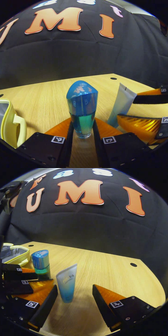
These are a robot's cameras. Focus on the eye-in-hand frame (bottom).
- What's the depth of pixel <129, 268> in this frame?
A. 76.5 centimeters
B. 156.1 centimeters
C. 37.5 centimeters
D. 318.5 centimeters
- C.
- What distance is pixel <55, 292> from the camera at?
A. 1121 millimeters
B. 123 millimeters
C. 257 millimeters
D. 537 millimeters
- B.
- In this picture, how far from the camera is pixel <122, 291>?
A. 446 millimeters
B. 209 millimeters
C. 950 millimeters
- B.
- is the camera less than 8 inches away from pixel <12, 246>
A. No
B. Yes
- A.
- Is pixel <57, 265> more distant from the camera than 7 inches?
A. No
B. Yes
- B.
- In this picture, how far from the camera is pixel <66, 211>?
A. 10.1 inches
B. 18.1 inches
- B.
